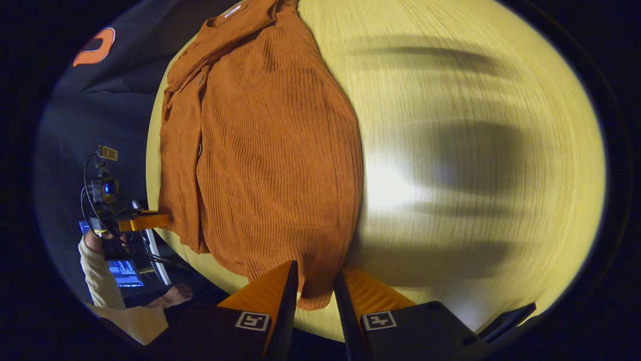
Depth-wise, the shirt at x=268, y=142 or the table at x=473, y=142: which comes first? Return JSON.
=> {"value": "table"}
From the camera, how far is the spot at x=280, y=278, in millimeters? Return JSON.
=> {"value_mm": 107}
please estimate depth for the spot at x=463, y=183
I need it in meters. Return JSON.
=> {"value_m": 0.093}
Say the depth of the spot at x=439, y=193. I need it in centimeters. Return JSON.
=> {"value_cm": 10.2}
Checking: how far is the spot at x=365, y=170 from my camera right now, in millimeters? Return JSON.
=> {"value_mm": 125}
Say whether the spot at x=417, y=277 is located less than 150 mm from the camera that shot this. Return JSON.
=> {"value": true}
